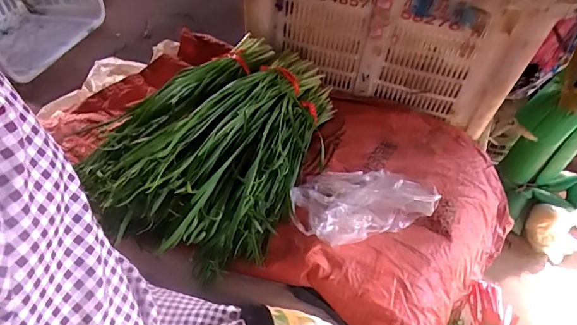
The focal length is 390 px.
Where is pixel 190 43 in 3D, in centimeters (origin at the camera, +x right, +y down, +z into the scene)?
(-23.3, -28.0, 91.3)

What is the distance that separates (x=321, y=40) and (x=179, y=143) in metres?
0.401

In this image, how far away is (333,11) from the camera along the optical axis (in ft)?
2.395

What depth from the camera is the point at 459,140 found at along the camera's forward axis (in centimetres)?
86.0

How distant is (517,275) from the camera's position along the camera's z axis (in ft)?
3.857

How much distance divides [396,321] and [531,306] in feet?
2.727

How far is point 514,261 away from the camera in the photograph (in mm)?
1193

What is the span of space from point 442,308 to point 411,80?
1.604 ft

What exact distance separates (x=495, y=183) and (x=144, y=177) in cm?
75.2

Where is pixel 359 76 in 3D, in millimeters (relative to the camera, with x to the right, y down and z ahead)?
(162, -195, 877)

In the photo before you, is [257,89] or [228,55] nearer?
[257,89]

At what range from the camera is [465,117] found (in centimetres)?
90.1

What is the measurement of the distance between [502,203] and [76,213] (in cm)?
88.8

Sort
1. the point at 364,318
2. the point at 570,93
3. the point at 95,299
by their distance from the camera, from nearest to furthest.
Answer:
the point at 95,299 → the point at 364,318 → the point at 570,93

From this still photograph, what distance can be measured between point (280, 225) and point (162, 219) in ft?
0.610

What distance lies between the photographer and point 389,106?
34.69 inches

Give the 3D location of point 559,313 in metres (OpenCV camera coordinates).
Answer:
(0.787, 0.438, 1.121)

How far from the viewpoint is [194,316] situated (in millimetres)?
438

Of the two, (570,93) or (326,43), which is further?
(570,93)

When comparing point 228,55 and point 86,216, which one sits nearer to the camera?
point 86,216

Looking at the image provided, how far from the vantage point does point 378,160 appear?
76.4cm

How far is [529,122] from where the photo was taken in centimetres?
115.7

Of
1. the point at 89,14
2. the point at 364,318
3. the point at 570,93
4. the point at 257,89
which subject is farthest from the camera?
the point at 89,14
